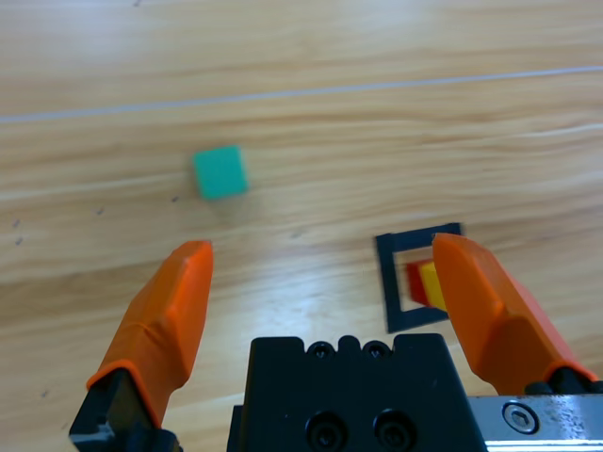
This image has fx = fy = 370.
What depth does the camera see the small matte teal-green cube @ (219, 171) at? 0.315 m
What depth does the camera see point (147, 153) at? 0.343 m
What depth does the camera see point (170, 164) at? 0.346 m
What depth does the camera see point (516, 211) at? 0.414 m
